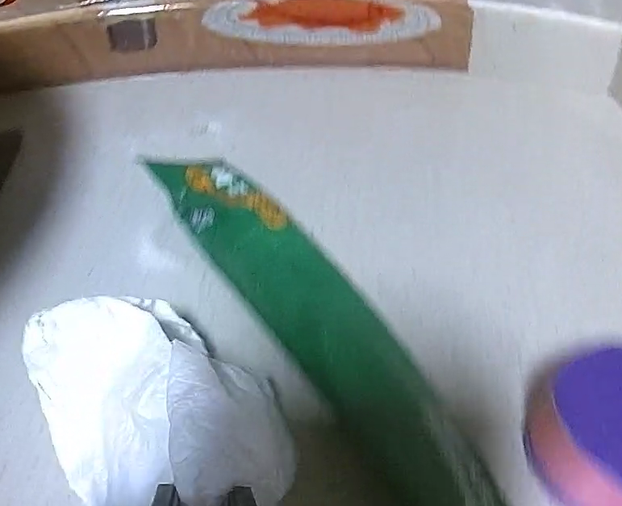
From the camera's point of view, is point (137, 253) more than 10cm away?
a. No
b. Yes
b. Yes
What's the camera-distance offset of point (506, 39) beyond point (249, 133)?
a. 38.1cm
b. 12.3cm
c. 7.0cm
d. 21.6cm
c. 7.0cm
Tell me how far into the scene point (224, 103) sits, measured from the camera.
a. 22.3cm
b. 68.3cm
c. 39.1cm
c. 39.1cm
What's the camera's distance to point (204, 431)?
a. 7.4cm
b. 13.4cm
b. 13.4cm
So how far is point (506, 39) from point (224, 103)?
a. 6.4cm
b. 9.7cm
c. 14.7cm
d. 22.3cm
d. 22.3cm
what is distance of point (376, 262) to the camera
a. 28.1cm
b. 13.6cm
a. 28.1cm
